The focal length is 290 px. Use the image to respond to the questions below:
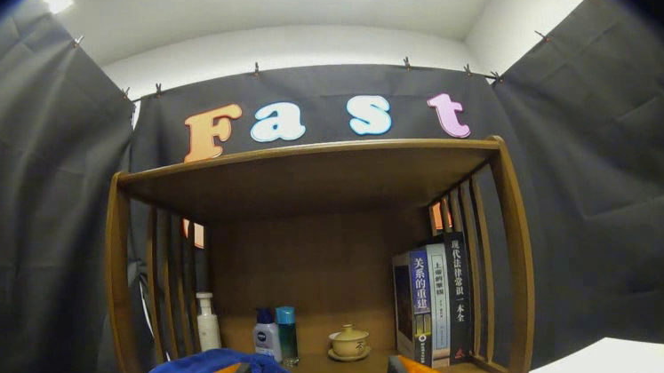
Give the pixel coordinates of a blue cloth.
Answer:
(211, 367)

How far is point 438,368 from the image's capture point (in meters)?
0.400

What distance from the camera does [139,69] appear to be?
1.576m

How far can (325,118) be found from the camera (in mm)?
1366

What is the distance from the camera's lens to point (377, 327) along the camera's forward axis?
0.600 meters

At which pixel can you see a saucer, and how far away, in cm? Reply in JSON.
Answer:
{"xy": [344, 359], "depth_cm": 49.9}

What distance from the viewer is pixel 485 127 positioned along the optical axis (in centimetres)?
141.1

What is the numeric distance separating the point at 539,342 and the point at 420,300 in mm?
1094

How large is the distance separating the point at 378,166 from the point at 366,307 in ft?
1.310

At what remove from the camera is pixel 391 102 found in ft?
4.680

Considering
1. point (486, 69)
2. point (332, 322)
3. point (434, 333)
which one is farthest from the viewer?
point (486, 69)

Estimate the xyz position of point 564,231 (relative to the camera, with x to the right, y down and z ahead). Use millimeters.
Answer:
(1178, 171, 1119)

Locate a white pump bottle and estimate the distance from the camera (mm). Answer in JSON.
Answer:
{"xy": [208, 324], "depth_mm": 500}

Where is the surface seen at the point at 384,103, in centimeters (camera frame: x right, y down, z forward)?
(26.2, -49.3, 141.5)

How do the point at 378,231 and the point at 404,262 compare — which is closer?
the point at 404,262

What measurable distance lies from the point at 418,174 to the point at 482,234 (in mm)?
160

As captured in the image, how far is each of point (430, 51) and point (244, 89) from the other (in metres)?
1.242

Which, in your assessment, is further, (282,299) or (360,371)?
(282,299)

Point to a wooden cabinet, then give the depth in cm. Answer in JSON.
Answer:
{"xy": [322, 289], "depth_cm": 63.9}

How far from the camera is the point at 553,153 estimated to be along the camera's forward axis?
1.224 m

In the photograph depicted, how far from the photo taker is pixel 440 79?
1536 mm
